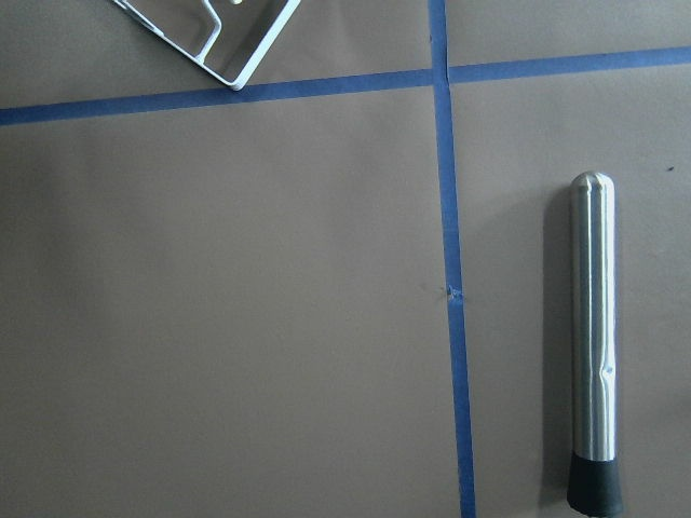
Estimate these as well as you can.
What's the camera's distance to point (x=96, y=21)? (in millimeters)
302
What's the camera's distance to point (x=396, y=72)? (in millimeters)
303
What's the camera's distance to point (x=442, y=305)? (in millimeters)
318
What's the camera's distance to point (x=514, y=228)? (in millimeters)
312
